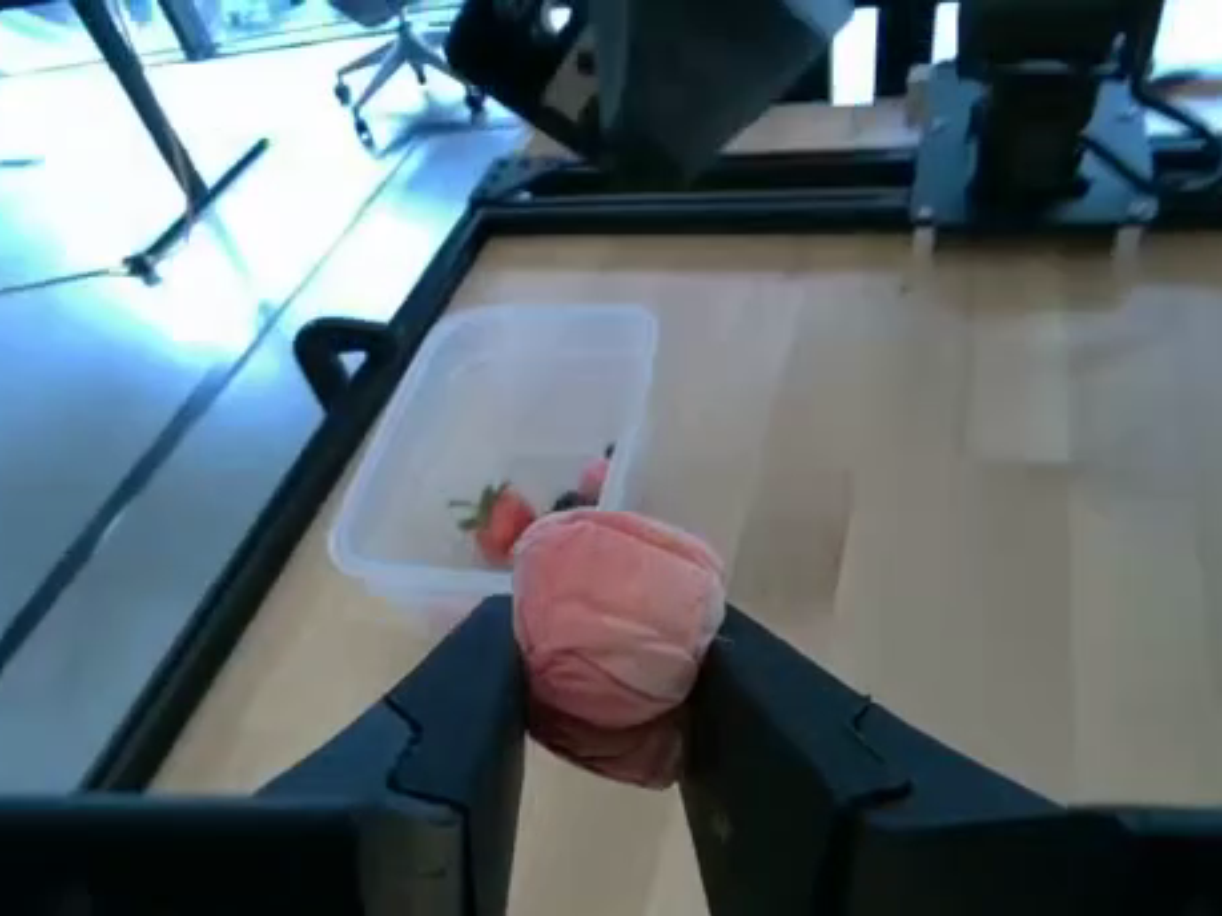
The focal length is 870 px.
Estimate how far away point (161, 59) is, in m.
3.554
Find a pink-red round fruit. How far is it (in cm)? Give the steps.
Pixel: (613, 611)
Opposite edges: (568, 759), (636, 516)
Apparent span = √((636 - 568)² + (759 - 516)²) = 252 px
True span ≈ 2.8 cm
Distance from the camera = focal length · true span / apparent span = 870 · 2.8 / 252 = 9.7 cm
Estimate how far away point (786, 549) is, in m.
0.405
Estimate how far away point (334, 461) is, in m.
0.515
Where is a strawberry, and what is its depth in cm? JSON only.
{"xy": [493, 515], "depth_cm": 43.4}
